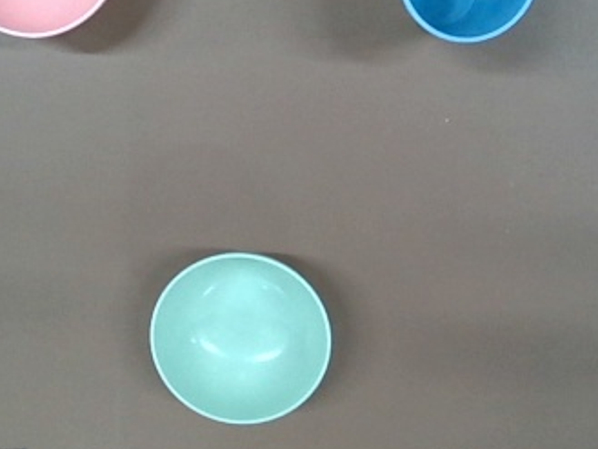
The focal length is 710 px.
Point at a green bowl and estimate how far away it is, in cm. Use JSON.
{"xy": [240, 331], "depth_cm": 57.6}
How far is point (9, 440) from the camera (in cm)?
61.4
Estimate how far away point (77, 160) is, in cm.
55.7
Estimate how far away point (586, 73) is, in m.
0.525
